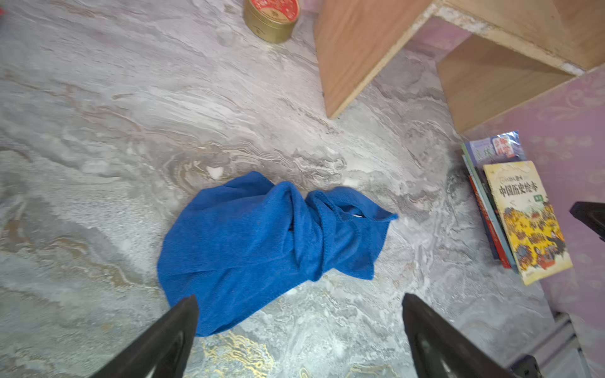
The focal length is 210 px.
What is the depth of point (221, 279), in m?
0.256
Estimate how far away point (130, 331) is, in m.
0.223
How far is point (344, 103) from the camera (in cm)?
35.5
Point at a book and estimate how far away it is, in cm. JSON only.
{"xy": [532, 229], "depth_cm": 47.2}
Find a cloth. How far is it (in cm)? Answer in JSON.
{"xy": [250, 240], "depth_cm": 25.0}
